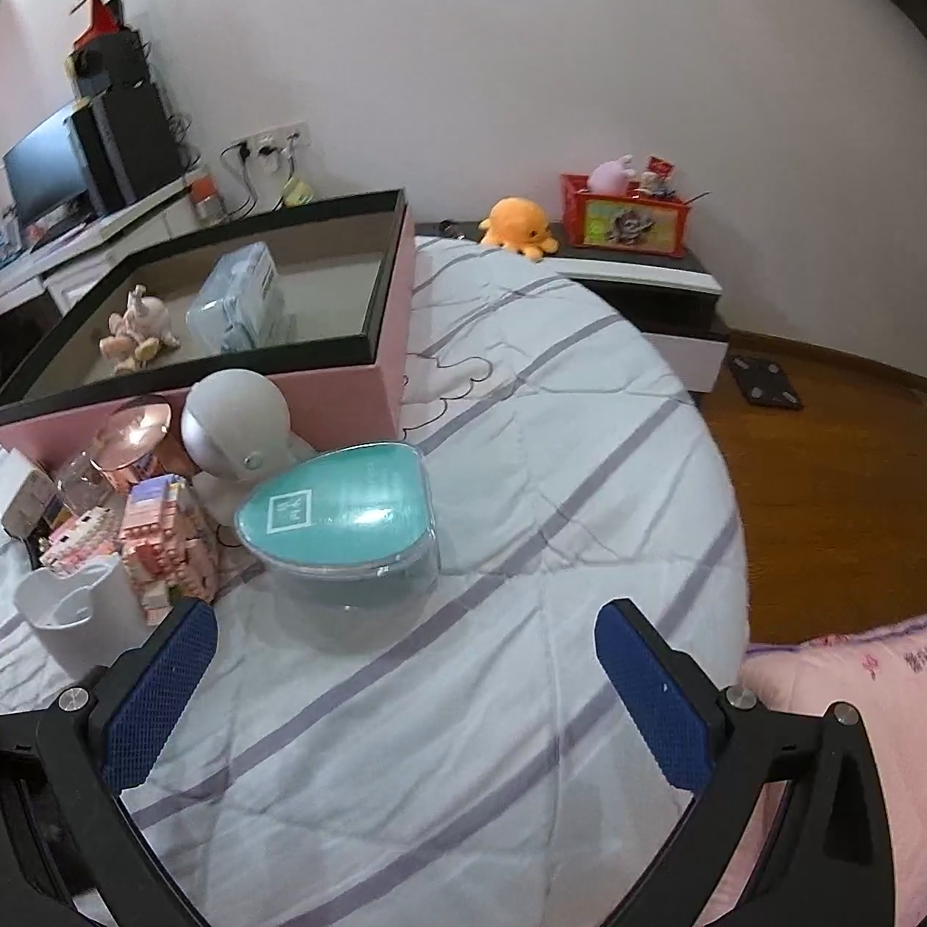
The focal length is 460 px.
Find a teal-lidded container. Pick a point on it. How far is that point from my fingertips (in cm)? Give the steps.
Where the fingertips would meet: pixel (406, 599), depth ≈ 12.9 cm
Teal-lidded container: pixel (343, 530), depth ≈ 14.1 cm
Ahead = object depth - fingertip depth = 14.1 - 12.9 = 1.2 cm
Right of the fingertips ≈ -2.0 cm
Down from the fingertips ≈ -1.9 cm
Distance = √(ahead² + right² + down²) = √(1.2² + (-2.0)² + (-1.9)²) = 3.0 cm
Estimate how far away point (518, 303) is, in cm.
26.9
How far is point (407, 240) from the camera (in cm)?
28.6
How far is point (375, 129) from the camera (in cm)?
101.1
